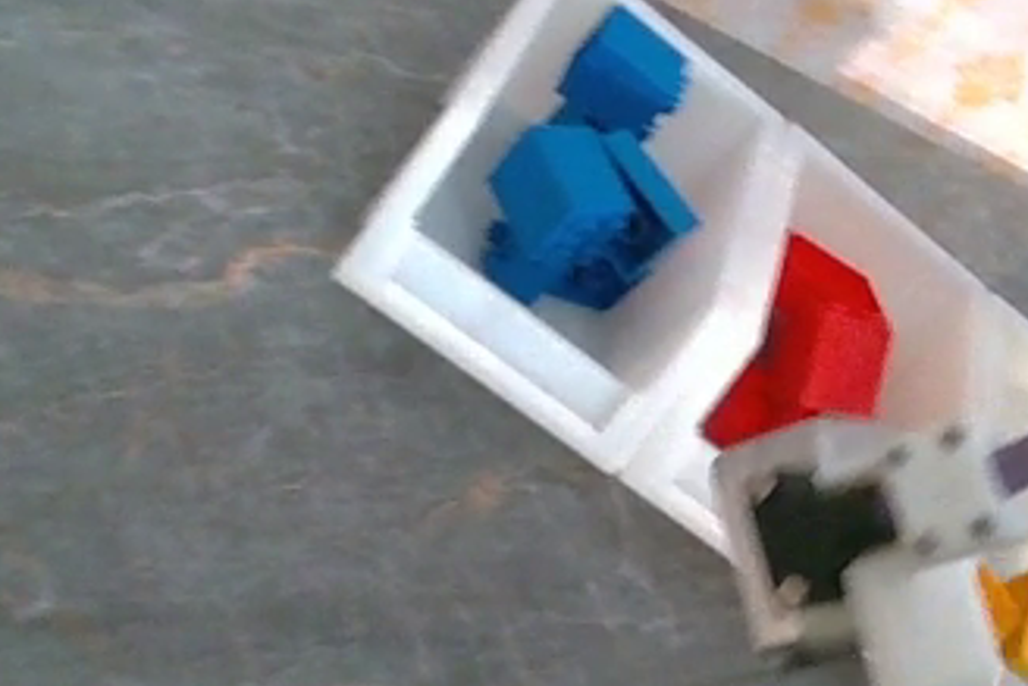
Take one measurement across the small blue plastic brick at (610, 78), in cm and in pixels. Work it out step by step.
Real span ~ 4.2 cm
Opposite edges: (576, 50), (658, 118)
Span in the image = sqrt((658 - 576)**2 + (118 - 50)**2) = 107 px
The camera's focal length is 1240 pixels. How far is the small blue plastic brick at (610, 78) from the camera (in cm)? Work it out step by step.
Depth = focal length * real span / span in the image = 1240 * 4.2 / 107 = 48.7 cm
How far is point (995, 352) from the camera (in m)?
0.52
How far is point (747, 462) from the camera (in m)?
0.21
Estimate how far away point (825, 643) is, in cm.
20.4
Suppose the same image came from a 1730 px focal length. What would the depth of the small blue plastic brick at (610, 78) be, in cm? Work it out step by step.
Depth = focal length * real span / span in the image = 1730 * 4.2 / 107 = 67.9 cm
